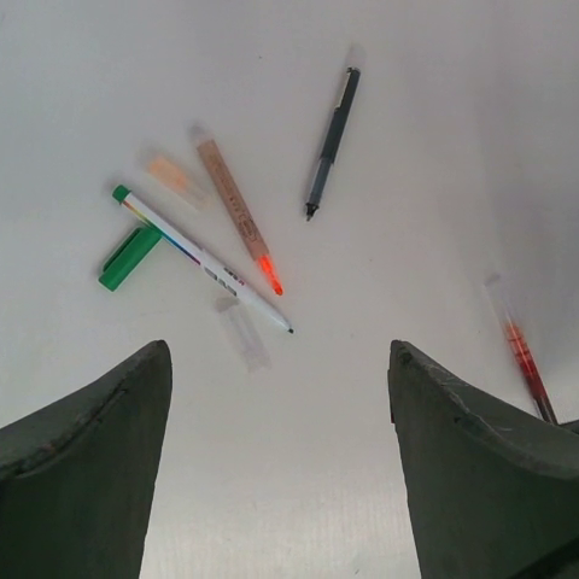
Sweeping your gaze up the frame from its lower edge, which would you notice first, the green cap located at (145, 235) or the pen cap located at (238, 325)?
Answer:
the pen cap
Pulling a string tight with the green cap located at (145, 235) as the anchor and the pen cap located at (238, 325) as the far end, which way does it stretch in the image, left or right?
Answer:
right
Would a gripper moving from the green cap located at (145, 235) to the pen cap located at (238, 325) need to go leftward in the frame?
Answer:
no
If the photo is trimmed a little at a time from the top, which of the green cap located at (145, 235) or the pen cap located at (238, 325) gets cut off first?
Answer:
the green cap
